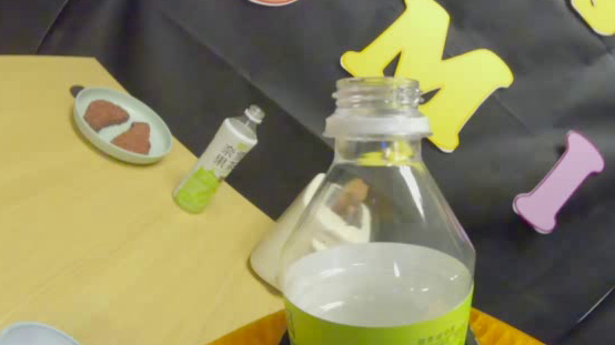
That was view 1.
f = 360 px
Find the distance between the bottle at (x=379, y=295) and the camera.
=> 9.1 cm
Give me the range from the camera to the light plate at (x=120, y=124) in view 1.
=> 62.3 cm
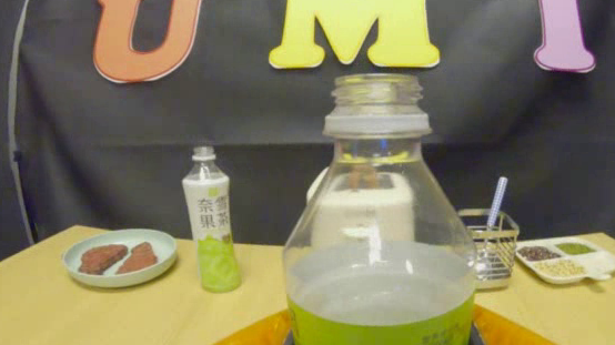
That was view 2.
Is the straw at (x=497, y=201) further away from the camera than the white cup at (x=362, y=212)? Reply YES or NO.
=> YES
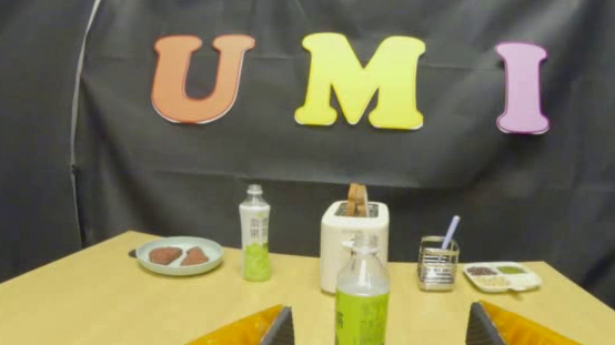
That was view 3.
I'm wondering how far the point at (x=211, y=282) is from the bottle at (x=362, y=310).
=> 42.2 cm
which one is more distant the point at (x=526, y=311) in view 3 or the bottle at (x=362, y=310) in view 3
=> the point at (x=526, y=311) in view 3
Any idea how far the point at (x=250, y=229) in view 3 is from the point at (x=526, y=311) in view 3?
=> 56.2 cm
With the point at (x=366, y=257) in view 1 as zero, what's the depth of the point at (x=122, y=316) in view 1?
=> 23.8 cm
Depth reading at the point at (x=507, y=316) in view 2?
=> 35.1 cm
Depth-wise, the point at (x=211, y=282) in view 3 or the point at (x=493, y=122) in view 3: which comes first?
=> the point at (x=211, y=282) in view 3
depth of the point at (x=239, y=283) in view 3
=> 69.9 cm
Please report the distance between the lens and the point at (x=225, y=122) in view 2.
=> 71.4 cm
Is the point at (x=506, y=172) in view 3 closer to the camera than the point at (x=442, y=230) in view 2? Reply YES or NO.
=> NO
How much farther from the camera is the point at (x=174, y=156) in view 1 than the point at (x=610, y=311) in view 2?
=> 45.3 cm
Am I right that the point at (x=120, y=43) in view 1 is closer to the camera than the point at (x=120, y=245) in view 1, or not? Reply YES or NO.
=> NO
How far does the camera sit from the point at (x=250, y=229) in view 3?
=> 71.4 cm
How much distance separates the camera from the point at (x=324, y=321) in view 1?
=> 9.4 cm
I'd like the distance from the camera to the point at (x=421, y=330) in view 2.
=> 8.6 cm
